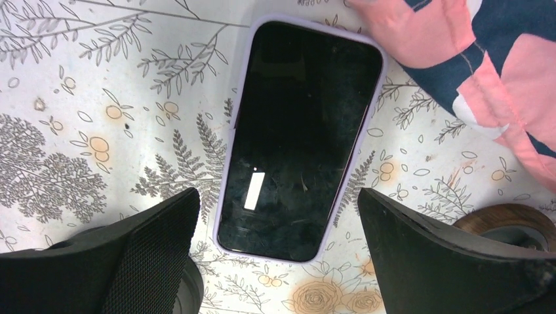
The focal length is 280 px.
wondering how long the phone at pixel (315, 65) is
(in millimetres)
Approximately 149 mm
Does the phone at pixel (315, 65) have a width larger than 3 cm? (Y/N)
Y
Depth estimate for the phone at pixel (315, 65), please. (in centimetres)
Approximately 14.8 cm
